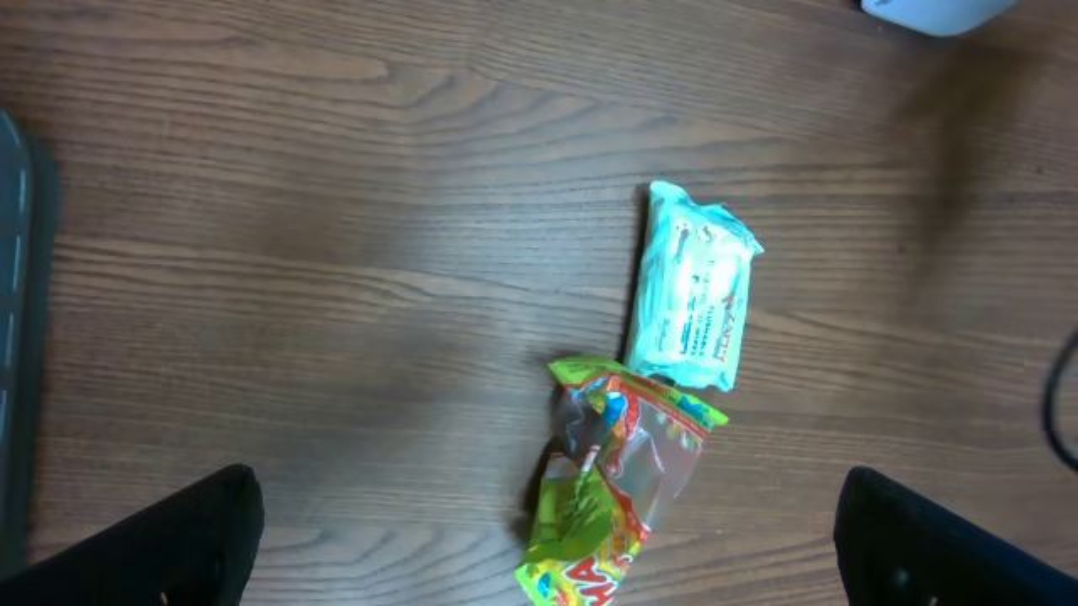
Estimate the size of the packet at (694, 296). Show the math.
Real size ≈ 11.3 cm
Endpoints: (682, 384), (708, 206)
Size in the image = √((708 - 682)² + (384 - 206)²) = 180 px
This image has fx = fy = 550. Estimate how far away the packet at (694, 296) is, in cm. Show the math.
Distance = focal length × real size / size in the image = 550 × 11.3 / 180 = 34.5 cm
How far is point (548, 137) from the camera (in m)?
0.35
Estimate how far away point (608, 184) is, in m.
0.35
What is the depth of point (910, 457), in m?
0.42
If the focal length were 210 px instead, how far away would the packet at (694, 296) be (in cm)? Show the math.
Distance = focal length × real size / size in the image = 210 × 11.3 / 180 = 13.2 cm
